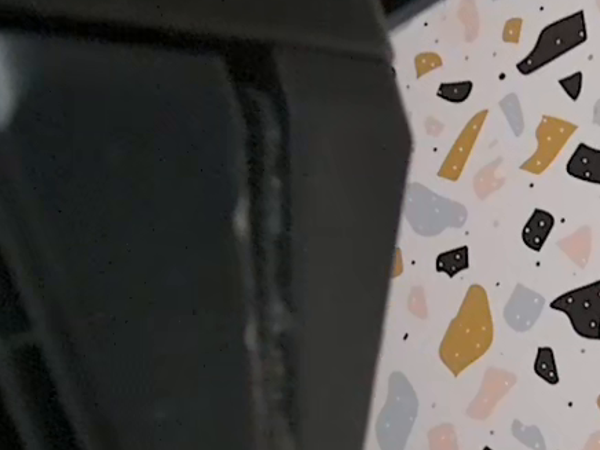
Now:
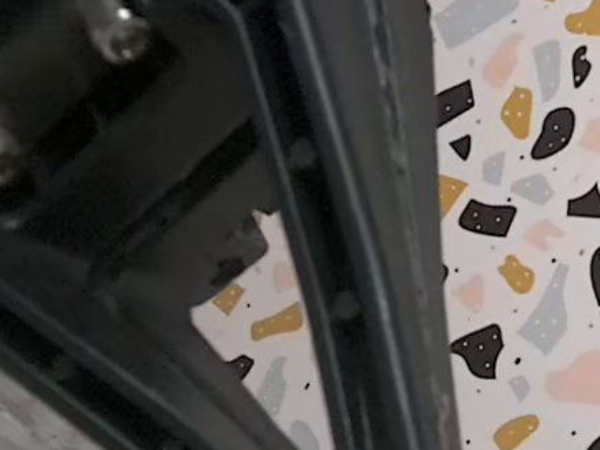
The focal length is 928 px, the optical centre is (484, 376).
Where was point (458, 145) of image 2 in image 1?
[568, 83]
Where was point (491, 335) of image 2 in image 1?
[598, 292]
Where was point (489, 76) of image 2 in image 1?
out of view
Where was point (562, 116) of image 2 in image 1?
out of view
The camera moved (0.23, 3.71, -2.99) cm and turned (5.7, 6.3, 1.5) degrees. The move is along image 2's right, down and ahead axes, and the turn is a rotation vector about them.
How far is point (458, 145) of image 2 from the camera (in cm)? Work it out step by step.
Match in image 1: (568, 83)
Lens distortion: small, but non-square pixels can throw off triangulation
Depth by eye: about 72.4 cm
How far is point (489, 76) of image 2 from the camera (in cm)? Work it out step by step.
Match in image 1: out of view, so can't triangulate
Depth by eye: about 72.9 cm
